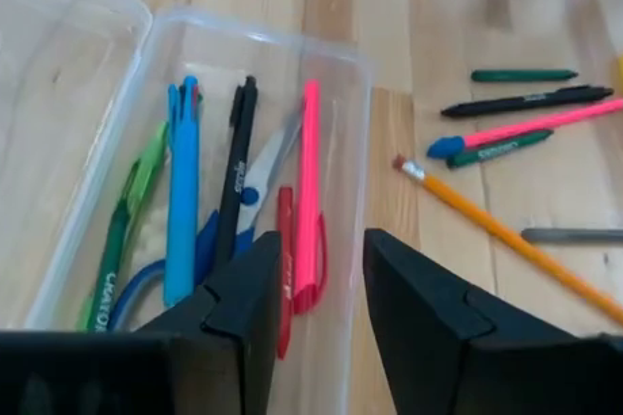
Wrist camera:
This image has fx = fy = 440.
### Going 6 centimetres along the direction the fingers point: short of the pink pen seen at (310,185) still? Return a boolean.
true

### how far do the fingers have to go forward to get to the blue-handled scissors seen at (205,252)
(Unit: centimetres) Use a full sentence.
Counting only the direction the gripper points, the blue-handled scissors seen at (205,252) is ahead of the jaw tips by 9.1 centimetres.

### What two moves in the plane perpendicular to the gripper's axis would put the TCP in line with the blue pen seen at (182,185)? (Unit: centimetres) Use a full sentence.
In the gripper frame, pointing the fingers straight at the blue pen seen at (182,185) calls for a shift of 6.3 centimetres to the left and 2.5 centimetres down.

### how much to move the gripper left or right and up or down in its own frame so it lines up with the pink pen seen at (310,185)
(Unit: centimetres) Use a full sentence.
Aligning the claw with the pink pen seen at (310,185) in the gripper's own frame takes 0.3 centimetres to the right and 3.1 centimetres down.

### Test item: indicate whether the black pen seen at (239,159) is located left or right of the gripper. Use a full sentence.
Relative to my fingers, the black pen seen at (239,159) is on my left.

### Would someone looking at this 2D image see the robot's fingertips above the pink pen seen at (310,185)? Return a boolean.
False.

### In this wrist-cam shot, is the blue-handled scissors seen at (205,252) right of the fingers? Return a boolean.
false

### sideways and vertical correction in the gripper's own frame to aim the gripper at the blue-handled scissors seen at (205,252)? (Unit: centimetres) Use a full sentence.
The alignment correction needed for the blue-handled scissors seen at (205,252) in the gripper's frame is 5.0 centimetres to the left and 5.3 centimetres down.

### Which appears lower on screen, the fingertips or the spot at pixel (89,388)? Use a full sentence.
In the shot, the spot at pixel (89,388) appears lower than the fingertips.

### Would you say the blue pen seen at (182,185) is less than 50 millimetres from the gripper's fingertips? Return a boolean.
false

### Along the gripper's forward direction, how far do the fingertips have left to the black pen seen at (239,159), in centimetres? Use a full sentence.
The along-axis distance from the fingertips to the black pen seen at (239,159) works out to 13.1 centimetres.

